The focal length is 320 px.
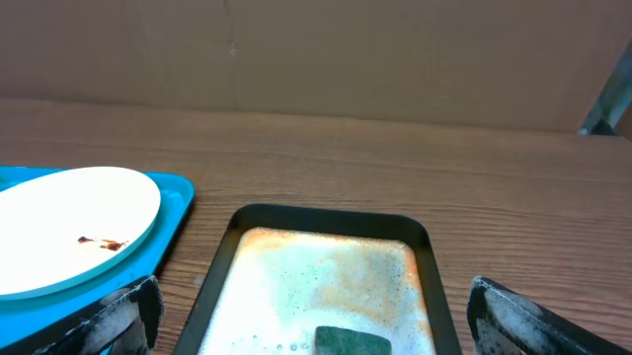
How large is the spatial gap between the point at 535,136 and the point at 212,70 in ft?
1.990

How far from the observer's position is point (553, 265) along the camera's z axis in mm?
328

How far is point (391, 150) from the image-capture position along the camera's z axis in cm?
52.2

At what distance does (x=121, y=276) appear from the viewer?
0.961ft

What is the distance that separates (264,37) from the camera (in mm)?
544

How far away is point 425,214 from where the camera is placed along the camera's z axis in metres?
0.390

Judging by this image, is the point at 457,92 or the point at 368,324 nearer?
the point at 368,324

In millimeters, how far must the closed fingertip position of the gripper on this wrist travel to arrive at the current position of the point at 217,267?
202

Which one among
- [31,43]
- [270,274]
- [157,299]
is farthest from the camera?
[31,43]

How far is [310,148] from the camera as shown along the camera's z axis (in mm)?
518

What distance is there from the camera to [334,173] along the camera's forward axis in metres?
0.459

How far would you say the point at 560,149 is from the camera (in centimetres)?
54.9

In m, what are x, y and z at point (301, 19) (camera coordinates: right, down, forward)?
(-0.019, -0.257, 0.523)

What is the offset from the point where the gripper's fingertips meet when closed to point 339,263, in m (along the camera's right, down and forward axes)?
(0.025, 0.049, 0.213)

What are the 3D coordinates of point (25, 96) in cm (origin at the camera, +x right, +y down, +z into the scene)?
(-59.5, -16.6, 65.6)

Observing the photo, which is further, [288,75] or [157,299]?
[288,75]

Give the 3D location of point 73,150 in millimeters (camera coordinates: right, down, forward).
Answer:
(-364, -39, 483)

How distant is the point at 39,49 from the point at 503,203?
0.825 m

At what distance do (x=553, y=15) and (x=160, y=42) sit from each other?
64.8 cm

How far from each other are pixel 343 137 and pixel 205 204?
0.264m

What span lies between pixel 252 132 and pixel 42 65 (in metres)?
0.443

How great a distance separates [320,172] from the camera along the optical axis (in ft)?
1.509

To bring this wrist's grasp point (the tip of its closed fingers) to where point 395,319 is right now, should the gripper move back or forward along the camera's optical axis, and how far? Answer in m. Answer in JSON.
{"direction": "forward", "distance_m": 0.167}

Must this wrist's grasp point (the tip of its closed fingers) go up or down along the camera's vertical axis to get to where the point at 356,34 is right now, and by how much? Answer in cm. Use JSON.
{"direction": "up", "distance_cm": 27.1}

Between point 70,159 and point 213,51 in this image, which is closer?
point 70,159

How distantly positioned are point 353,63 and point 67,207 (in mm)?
464

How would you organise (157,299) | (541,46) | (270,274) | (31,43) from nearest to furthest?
(157,299), (270,274), (541,46), (31,43)
